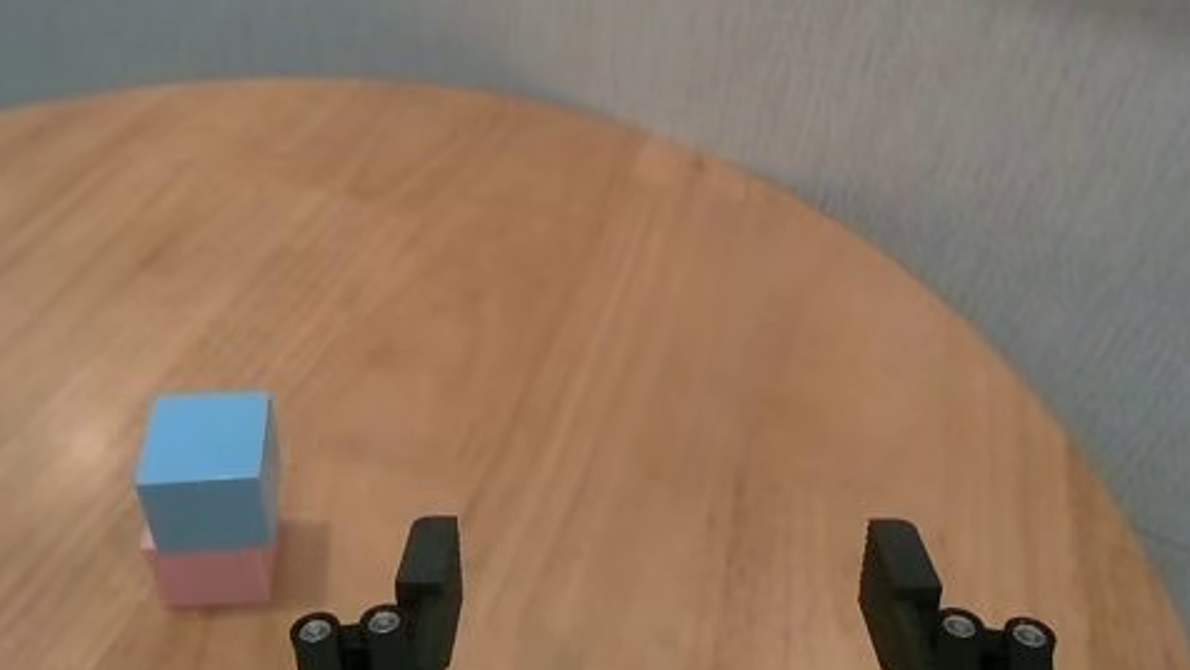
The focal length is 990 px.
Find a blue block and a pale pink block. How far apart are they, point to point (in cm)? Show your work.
Blue block: pixel (211, 466), depth ≈ 24.7 cm
Pale pink block: pixel (188, 578), depth ≈ 27.2 cm
Offset across the image ≈ 3.9 cm
Depth offset = 27.2 − 24.7 = 2.5 cm
Straight-line distance = √(offset across the image² + depth offset²) = √(3.9² + 2.5²) = 4.6 cm
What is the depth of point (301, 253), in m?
0.41
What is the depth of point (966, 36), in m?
0.39
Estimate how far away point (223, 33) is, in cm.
62.3
